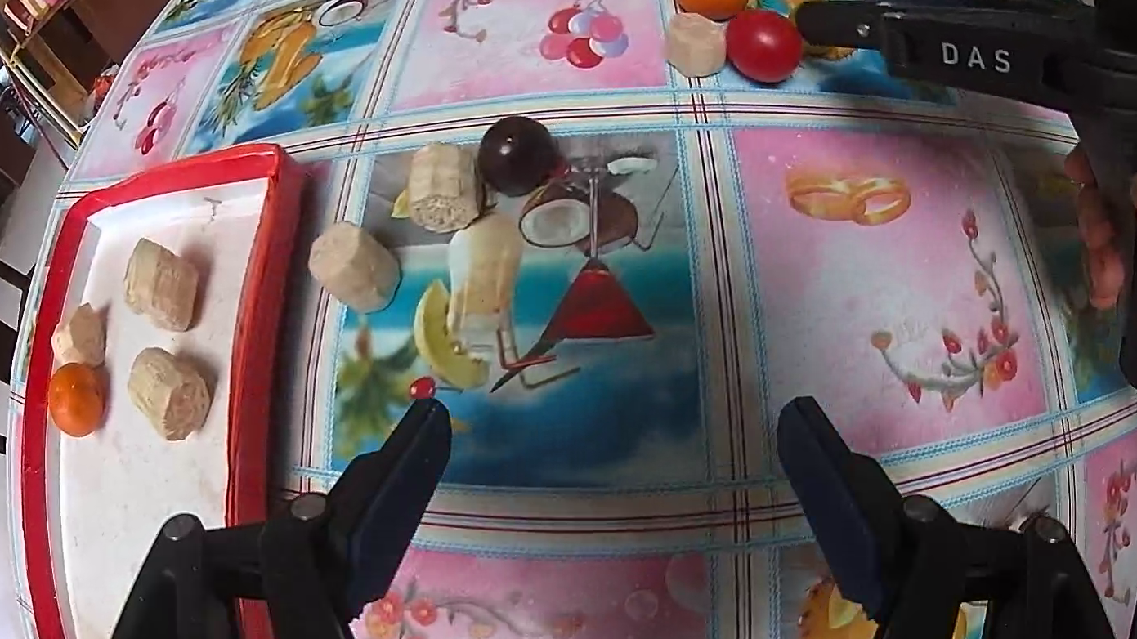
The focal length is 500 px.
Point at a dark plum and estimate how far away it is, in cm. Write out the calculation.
Location: (518, 156)
Endpoints: (479, 174), (553, 137)
Size in the image = √((553 - 479)² + (174 - 137)²) = 83 px
True size ≈ 2.8 cm
Depth = focal length × true size / size in the image = 500 × 2.8 / 83 = 16.9 cm
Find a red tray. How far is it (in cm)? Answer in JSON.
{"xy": [265, 270], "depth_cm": 13.7}
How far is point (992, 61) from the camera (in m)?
0.090
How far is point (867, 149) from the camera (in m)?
0.178
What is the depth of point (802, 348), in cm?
14.9
